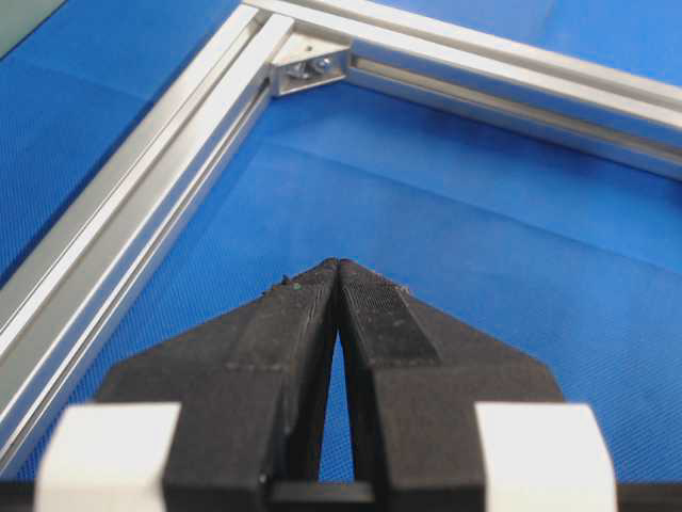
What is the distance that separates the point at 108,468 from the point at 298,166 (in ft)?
0.768

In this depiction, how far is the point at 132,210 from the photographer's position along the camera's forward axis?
24.5 cm

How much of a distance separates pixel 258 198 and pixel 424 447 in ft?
0.722

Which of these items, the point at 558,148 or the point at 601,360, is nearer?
the point at 601,360

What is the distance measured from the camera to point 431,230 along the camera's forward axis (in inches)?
10.69

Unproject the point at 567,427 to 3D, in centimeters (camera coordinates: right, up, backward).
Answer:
(2.3, -1.7, -6.7)

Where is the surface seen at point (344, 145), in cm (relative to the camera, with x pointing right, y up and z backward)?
(0.7, 4.7, -29.9)

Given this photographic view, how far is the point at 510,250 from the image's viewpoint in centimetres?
26.7

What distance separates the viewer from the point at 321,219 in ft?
0.894

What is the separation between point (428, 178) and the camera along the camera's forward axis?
0.948 feet

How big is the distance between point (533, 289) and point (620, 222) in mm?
56

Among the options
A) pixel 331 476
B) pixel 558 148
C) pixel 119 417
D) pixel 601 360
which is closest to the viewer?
pixel 119 417

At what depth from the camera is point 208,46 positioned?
0.306 metres

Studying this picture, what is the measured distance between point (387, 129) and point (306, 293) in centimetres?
20.2

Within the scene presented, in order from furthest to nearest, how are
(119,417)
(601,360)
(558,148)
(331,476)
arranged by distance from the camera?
(558,148), (601,360), (331,476), (119,417)

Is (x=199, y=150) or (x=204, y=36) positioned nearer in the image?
(x=199, y=150)

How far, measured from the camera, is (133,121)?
303 millimetres

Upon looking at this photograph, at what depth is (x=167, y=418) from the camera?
0.068 m

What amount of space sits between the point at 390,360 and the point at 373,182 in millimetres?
210

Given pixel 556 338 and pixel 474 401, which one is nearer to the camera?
pixel 474 401

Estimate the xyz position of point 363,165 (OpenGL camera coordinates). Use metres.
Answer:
(0.015, 0.037, -0.292)

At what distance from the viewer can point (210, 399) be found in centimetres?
7.0

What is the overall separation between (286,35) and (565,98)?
126 mm
